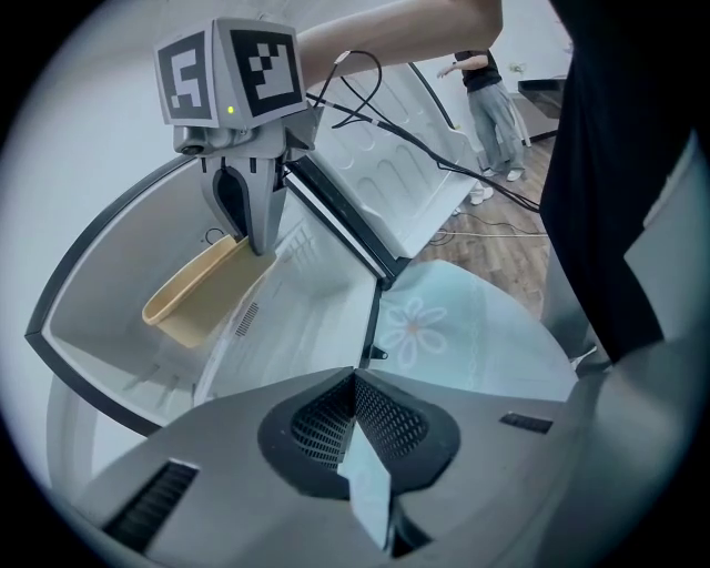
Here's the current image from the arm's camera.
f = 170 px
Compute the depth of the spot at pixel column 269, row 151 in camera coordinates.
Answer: It's roughly 9.1 cm from the lens.
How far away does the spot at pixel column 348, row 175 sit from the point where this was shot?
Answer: Its depth is about 28.0 cm.
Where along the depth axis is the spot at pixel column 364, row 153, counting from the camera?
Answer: It's about 27.4 cm away.
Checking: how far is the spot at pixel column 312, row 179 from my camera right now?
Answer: 25.2 cm or so.
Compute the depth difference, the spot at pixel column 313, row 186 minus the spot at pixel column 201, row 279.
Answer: 15.0 cm farther.
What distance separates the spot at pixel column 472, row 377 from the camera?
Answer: Approximately 20.4 cm.
